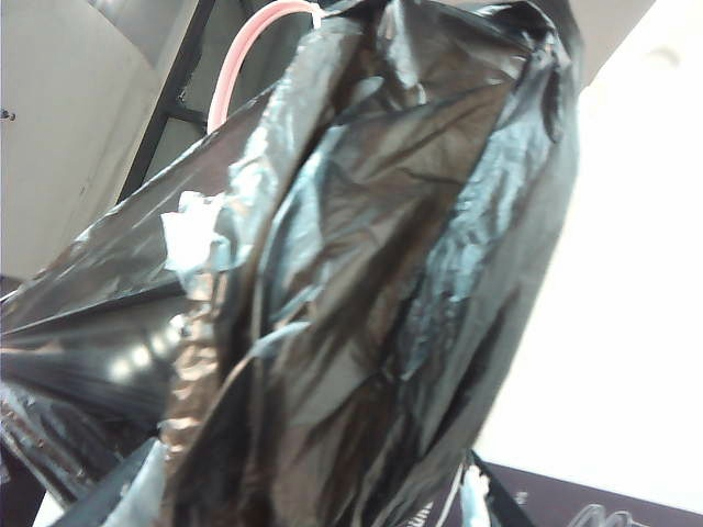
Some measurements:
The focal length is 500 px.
Say the depth of the bag near (375, 275). Answer: Roughly 0.123 meters.
Tell me: the spot at pixel (108, 46) or the spot at pixel (219, 479), which is nearer the camera? Answer: The spot at pixel (219, 479).
what is distance of the spot at pixel (599, 306) to the camera Answer: Roughly 0.507 meters.
Estimate how far from the lens the spot at pixel (607, 271) is. Answer: Roughly 0.509 meters.
Check whether the spot at pixel (470, 156) lies at a greater depth than the spot at pixel (6, 164). Write 1 for yes and 0 for no. Answer: 0
How far away from the viewer does the spot at pixel (3, 165) sit? Answer: Roughly 2.192 meters.
